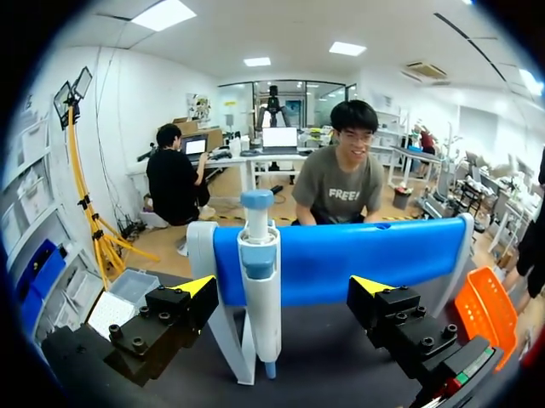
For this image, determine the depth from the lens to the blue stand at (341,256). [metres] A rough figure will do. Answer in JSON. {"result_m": 0.13}
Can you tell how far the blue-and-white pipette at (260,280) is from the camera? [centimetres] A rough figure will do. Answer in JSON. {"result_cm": 10}
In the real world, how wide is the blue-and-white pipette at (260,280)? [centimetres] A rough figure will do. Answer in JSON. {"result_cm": 2}
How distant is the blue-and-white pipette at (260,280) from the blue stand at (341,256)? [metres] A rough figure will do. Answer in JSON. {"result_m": 0.06}
